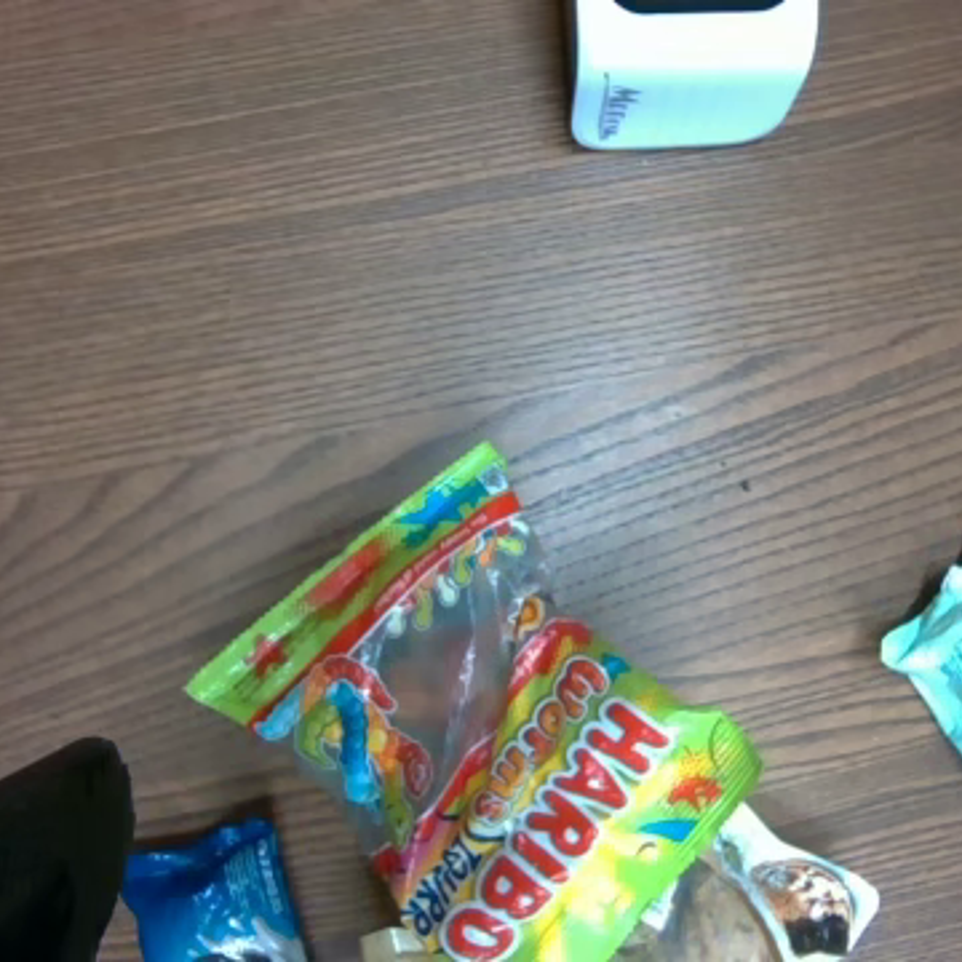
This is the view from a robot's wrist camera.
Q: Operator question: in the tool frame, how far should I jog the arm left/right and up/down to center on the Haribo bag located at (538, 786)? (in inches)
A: left 0.5 / down 5.7
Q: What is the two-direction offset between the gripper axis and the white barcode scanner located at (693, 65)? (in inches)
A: right 1.7 / up 2.8
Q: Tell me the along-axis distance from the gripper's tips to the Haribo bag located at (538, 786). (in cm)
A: 14.3
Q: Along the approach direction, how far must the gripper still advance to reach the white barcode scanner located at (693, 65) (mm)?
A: 276
